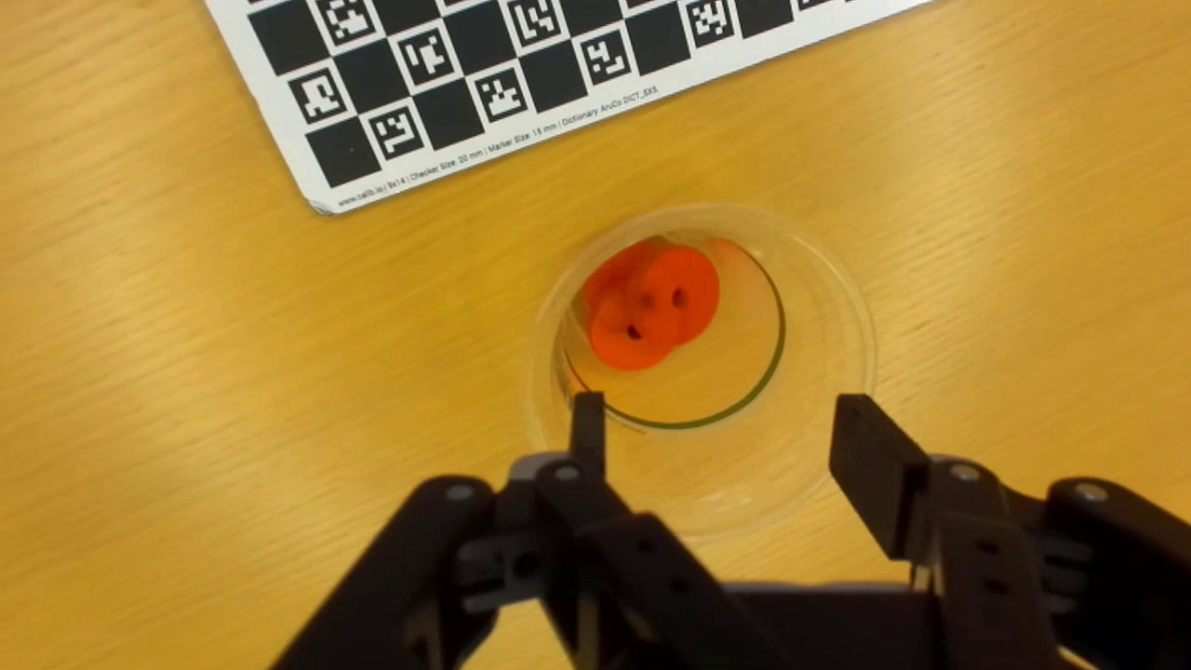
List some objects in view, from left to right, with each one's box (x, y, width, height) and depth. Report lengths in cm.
- black white checkerboard: [208, 0, 718, 213]; 23.9 cm
- clear plastic cup: [527, 205, 349, 336]; 30.8 cm
- red round disc: [588, 289, 83, 81]; 26.8 cm
- red round disc: [625, 246, 95, 100]; 26.7 cm

